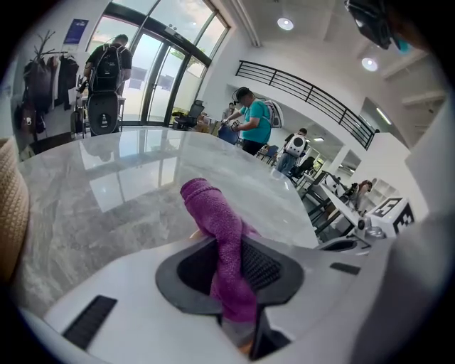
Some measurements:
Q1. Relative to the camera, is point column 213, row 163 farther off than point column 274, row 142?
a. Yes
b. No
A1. b

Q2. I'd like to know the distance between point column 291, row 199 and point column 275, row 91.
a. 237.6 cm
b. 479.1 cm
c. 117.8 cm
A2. b

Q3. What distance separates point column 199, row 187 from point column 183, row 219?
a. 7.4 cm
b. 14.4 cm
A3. a

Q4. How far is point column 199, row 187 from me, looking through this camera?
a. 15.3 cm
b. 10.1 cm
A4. b

